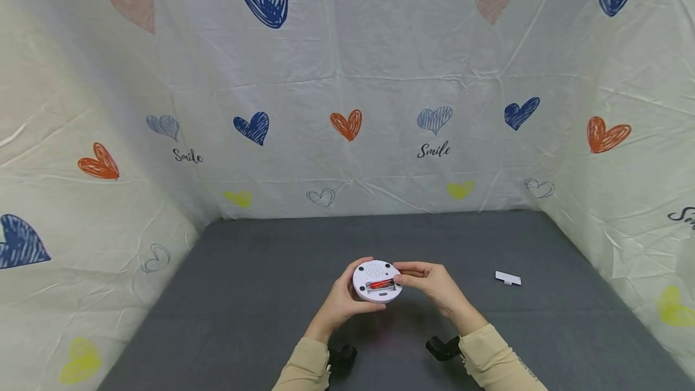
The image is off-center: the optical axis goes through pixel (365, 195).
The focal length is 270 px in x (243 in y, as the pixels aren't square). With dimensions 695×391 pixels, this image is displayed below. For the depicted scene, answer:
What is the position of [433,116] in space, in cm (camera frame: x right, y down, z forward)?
(15.6, -20.0, 61.2)

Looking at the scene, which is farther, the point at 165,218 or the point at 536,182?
the point at 536,182

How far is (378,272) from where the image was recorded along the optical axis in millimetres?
487

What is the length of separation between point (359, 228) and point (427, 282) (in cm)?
34.4

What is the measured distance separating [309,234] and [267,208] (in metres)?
0.152

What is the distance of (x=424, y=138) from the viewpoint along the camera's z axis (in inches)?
25.41

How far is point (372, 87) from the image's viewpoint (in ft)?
1.834

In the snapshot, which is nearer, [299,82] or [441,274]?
[441,274]

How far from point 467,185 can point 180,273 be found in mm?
788

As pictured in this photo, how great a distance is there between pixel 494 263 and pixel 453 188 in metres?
0.242

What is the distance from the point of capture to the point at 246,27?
472 millimetres

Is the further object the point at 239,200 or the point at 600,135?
the point at 239,200

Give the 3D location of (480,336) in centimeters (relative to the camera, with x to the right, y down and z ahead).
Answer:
(16.4, 22.3, 38.3)

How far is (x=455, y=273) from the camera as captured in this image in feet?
2.050

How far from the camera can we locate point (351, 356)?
1.495 ft

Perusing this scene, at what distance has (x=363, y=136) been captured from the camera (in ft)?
2.072

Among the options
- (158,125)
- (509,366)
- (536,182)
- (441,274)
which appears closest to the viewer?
(509,366)

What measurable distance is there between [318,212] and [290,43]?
475 mm

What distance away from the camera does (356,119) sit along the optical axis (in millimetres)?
605

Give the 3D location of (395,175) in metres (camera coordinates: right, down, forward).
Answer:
(0.080, -0.058, 0.712)

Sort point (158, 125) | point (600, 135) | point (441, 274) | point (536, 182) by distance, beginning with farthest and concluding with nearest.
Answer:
point (536, 182), point (158, 125), point (600, 135), point (441, 274)

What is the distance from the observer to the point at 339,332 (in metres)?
0.522

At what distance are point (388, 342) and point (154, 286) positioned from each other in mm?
535
